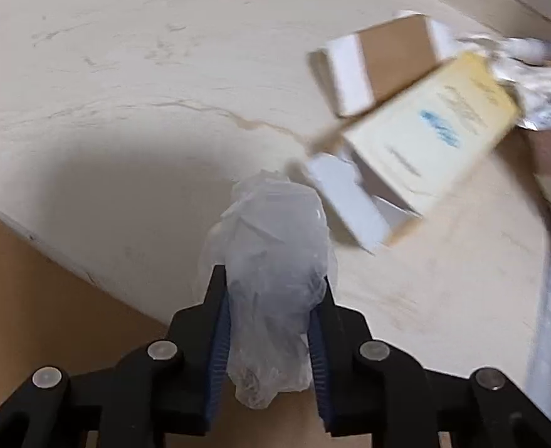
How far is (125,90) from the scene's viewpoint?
0.728 ft

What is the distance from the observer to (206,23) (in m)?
0.26

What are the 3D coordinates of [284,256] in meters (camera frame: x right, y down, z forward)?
(0.003, 0.010, 0.114)

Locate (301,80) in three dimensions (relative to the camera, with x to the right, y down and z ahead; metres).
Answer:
(0.018, -0.096, 0.245)

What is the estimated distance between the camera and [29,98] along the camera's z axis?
0.21 metres

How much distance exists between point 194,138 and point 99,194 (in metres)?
0.06

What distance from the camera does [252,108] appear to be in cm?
23.0

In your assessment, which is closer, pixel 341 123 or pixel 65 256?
pixel 65 256

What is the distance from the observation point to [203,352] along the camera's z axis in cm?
8.3

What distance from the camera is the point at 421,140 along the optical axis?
17.8 centimetres

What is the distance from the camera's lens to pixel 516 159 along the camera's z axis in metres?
0.25

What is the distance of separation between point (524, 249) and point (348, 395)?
210 millimetres

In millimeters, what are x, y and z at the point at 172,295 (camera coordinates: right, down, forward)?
(-49, 34, 177)

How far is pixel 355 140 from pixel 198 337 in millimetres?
123

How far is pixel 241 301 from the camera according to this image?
0.11 m

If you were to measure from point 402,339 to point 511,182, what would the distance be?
0.474 feet

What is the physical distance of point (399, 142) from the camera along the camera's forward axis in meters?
0.18

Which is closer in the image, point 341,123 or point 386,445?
point 386,445

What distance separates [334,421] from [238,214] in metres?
0.07

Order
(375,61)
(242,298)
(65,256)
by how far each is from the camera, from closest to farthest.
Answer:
(242,298) < (65,256) < (375,61)

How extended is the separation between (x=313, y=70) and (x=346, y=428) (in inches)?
9.22

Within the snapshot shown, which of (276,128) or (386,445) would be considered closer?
(386,445)

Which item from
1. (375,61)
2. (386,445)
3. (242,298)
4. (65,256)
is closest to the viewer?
(386,445)
